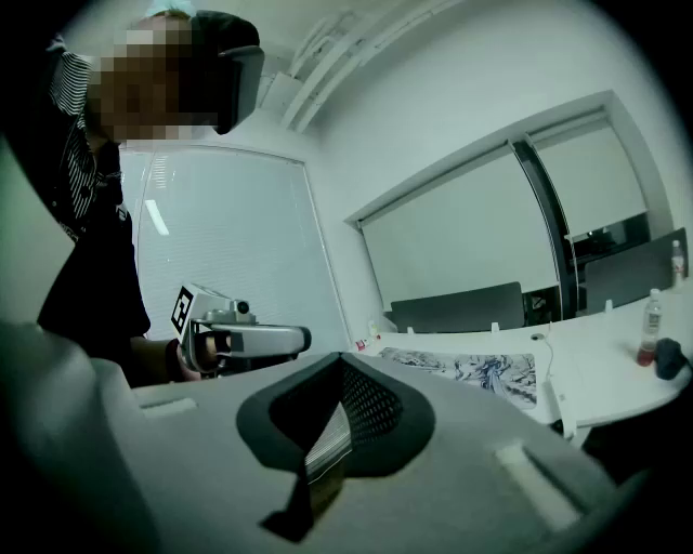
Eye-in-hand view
what is distance of the mat located at <476, 368> to the camera
(Unit: centimetres)
Answer:
49.7cm
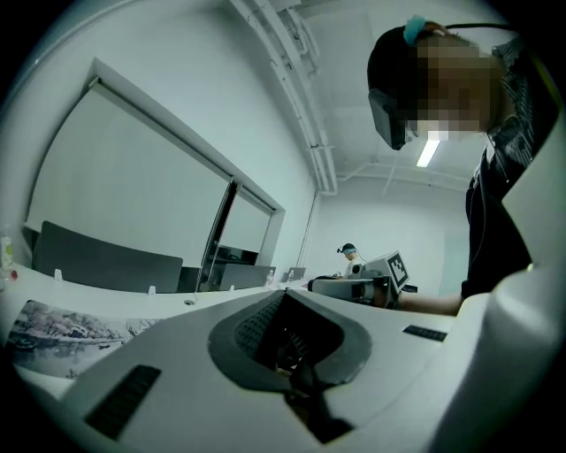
what is distance of the spot at pixel <270, 174> to the camera
(Unit: centimetres)
Answer:
138.5cm
